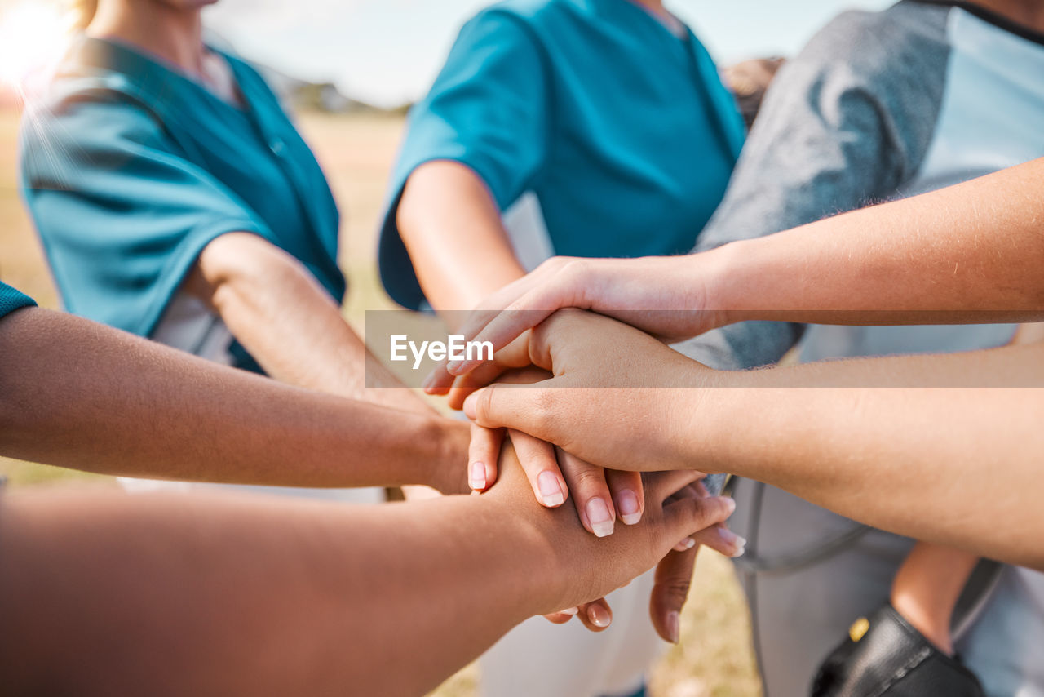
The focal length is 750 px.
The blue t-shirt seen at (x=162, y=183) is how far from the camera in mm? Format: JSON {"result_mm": 676}
